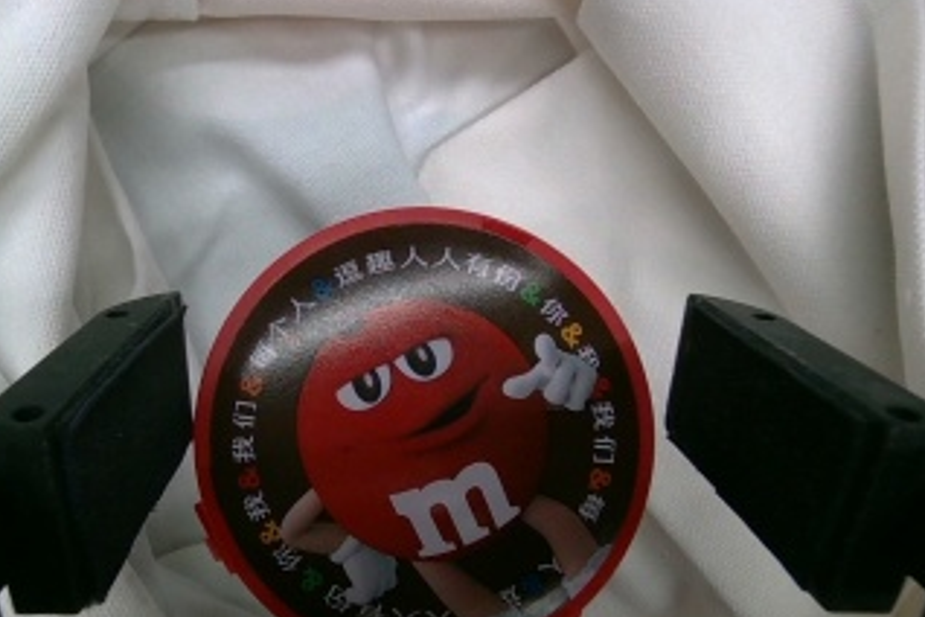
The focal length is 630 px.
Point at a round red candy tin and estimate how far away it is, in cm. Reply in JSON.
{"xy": [426, 443], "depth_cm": 8.5}
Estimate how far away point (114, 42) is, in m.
0.16
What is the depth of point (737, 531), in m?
0.14
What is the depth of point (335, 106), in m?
0.16
